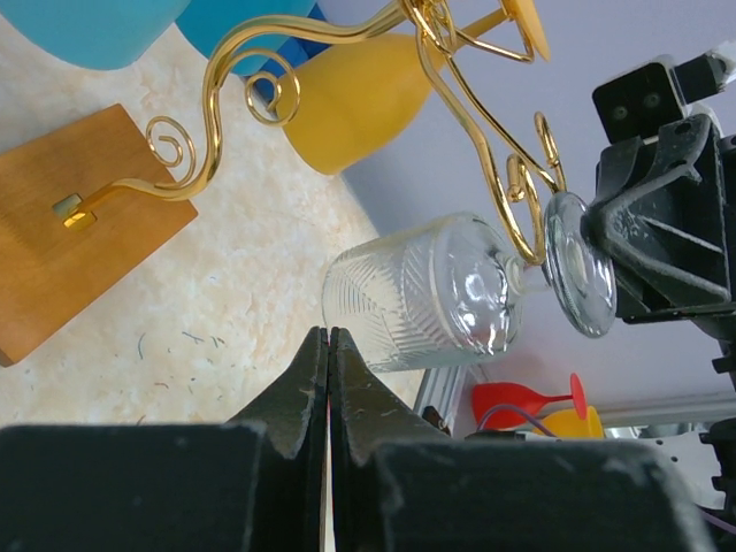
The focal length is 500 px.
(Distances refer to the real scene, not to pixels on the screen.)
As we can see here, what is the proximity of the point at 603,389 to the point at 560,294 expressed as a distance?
0.838 metres

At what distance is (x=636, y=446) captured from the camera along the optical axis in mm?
34

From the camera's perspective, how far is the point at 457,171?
2.546 feet

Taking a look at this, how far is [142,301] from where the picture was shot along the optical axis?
41.6 centimetres

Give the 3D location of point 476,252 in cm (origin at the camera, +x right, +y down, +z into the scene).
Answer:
(4.7, -1.0, 22.2)

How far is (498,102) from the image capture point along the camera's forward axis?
70.0 cm

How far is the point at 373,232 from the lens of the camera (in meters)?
0.776

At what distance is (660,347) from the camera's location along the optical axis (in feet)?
2.747

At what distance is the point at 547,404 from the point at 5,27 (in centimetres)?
91.8

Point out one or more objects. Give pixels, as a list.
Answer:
- wine glass [424, 293]
- yellow glass [355, 97]

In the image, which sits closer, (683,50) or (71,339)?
(71,339)

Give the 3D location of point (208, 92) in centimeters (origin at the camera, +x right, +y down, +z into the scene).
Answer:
(-8.9, -10.2, 26.9)

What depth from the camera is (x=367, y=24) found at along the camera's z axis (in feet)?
0.745

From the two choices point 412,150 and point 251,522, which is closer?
point 251,522

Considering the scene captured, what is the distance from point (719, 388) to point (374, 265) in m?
0.857

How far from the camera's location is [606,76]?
0.645 m

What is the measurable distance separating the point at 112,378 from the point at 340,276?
24.6 cm

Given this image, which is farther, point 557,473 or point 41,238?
point 41,238
